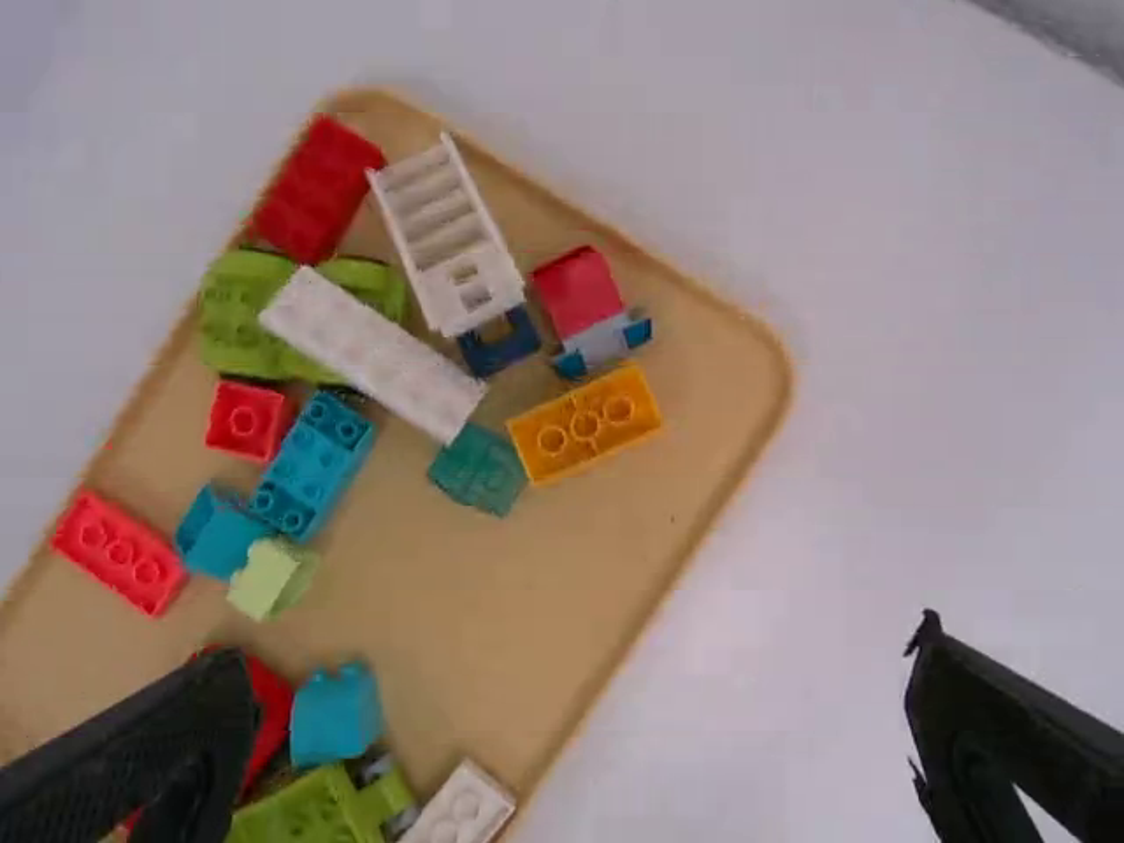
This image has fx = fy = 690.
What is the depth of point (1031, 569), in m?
0.32
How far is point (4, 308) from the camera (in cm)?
34.7
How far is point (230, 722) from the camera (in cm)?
8.6
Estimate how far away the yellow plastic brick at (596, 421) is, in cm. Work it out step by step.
Physical size ~ 6.3 cm
Opposite edges: (521, 457), (651, 395)
Size in pixels = sqrt((651 - 521)**2 + (457 - 395)**2) = 144 px
Distance = focal length * physical size / size in pixels = 690 * 6.3 / 144 = 30.2 cm
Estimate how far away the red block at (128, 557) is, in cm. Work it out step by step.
Physical size ~ 6.7 cm
Opposite edges: (65, 513), (178, 593)
Size in pixels = sqrt((178 - 65)**2 + (593 - 513)**2) = 138 px
Distance = focal length * physical size / size in pixels = 690 * 6.7 / 138 = 33.5 cm
